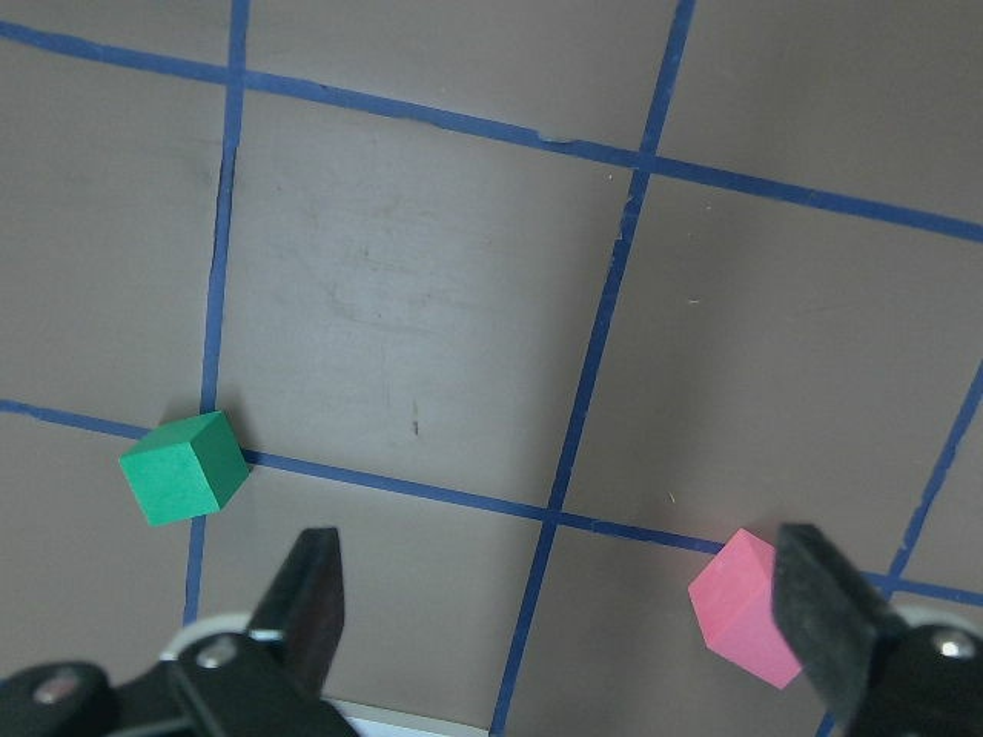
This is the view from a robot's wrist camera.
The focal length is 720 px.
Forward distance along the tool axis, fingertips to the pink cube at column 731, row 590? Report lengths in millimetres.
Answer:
273 mm
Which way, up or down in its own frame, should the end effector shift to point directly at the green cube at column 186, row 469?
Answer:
Down
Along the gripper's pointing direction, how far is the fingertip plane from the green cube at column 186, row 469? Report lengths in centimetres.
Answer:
26.0 cm
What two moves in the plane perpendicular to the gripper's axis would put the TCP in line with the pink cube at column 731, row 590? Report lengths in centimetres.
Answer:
Right: 12.7 cm; down: 16.3 cm
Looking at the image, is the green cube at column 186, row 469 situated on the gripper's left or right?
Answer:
Left
